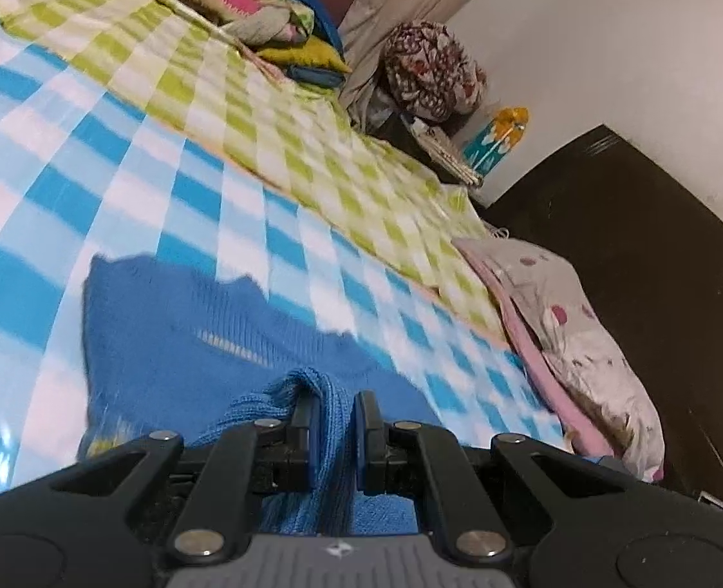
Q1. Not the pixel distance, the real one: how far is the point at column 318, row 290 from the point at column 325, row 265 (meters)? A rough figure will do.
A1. 0.06

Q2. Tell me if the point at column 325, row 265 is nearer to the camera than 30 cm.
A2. No.

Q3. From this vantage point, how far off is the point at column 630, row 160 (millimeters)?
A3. 1401

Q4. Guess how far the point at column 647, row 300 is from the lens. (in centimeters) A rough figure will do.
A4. 115

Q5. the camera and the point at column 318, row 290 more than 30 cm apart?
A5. Yes.

